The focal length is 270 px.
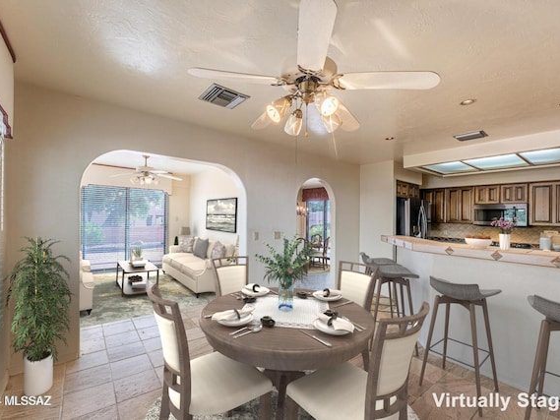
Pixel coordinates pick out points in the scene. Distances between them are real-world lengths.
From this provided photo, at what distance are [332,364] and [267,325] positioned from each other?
0.44 m

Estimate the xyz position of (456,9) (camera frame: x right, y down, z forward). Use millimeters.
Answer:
(931, -1062, 1410)

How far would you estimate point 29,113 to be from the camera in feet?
7.85

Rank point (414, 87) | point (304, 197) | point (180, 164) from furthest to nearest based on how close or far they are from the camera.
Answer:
1. point (304, 197)
2. point (180, 164)
3. point (414, 87)

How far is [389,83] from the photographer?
1.45m

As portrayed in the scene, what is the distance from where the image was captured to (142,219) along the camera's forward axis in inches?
285

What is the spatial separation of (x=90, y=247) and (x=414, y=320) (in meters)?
7.41

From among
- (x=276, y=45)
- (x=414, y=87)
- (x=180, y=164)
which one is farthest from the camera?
(x=180, y=164)

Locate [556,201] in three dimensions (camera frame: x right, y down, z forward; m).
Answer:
(4.59, -0.15, 4.43)

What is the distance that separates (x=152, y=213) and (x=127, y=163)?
5.18ft

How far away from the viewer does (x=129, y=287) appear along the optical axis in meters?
4.74

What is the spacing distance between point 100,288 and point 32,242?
11.4ft

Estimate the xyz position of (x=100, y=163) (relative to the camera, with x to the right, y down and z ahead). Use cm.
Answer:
(-434, -112, 644)

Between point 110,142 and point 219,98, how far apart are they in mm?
1267

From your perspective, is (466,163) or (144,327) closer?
(144,327)

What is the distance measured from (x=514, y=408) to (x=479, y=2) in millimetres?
2810

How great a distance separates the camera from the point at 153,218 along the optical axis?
7.41m

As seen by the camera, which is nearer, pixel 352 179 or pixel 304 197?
pixel 352 179

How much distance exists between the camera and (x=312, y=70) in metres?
1.30

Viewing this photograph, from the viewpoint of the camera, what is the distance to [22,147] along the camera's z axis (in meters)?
2.35

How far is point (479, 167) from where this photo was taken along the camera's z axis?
14.8 ft

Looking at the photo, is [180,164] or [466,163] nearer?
[466,163]

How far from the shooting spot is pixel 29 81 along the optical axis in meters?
2.35
